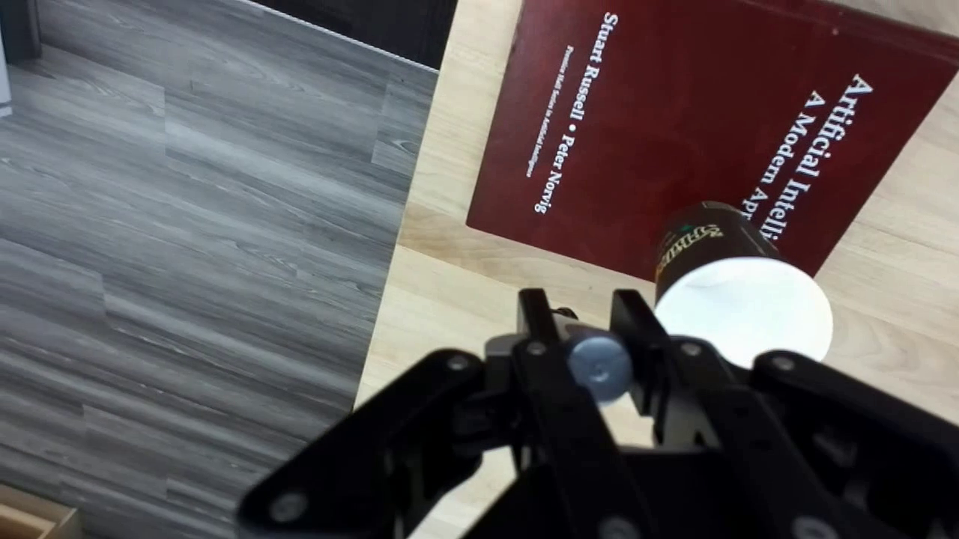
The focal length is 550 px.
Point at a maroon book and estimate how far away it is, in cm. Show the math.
Pixel: (747, 103)
Edge pixels: (504, 80), (881, 178)
Size in the image = √((881 - 504)² + (178 - 80)²) = 390 px
Real size ≈ 24.1 cm
Distance = focal length × real size / size in the image = 550 × 24.1 / 390 = 34.0 cm
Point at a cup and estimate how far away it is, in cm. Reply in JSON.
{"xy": [740, 300], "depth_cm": 27.9}
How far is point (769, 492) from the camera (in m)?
0.076
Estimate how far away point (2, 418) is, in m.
2.214
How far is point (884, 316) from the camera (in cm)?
42.5
